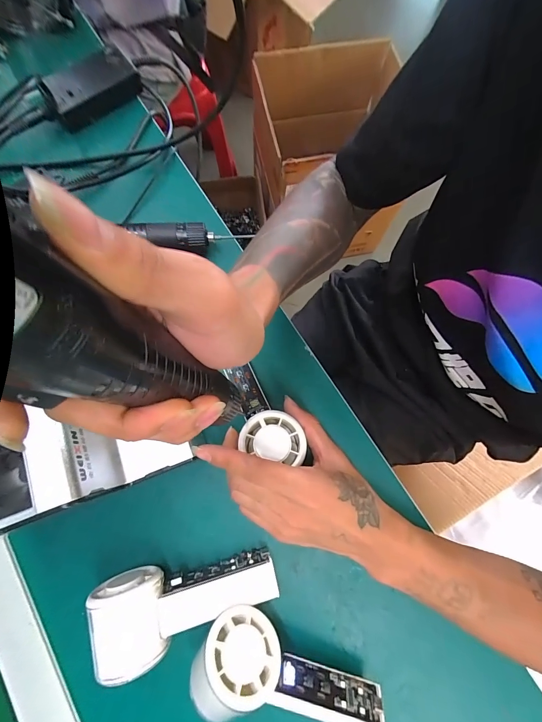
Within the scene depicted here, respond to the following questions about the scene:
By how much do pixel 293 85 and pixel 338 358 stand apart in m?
1.035

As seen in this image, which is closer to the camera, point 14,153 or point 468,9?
point 468,9

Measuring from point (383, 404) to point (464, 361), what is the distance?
0.397 feet

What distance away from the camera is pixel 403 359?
44.1 centimetres

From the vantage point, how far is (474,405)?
1.254 feet

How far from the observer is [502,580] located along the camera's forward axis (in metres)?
0.252

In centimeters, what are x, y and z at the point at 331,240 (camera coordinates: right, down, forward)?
(5.5, -10.9, 28.5)

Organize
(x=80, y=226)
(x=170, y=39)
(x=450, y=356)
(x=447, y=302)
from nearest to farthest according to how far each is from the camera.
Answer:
1. (x=80, y=226)
2. (x=447, y=302)
3. (x=450, y=356)
4. (x=170, y=39)

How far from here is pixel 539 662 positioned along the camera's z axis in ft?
0.814

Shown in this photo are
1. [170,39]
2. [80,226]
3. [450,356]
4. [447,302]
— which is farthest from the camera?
[170,39]

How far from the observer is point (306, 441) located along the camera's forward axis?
0.878ft

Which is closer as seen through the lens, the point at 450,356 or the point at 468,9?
the point at 468,9

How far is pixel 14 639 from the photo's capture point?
0.279m

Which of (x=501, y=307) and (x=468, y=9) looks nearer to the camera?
(x=468, y=9)

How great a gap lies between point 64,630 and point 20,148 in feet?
1.748

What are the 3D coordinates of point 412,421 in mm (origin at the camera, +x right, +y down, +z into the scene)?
(196, 85, 437)

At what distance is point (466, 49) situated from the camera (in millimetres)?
197

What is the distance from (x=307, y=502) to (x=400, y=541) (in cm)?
9.2

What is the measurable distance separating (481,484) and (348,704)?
0.533 m

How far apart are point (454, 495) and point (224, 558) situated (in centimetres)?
54.3

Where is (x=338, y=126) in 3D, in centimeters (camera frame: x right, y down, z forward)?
(24.0, -83.1, 111.5)

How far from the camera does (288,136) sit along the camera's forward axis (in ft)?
3.627

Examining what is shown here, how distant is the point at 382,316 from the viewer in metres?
0.456
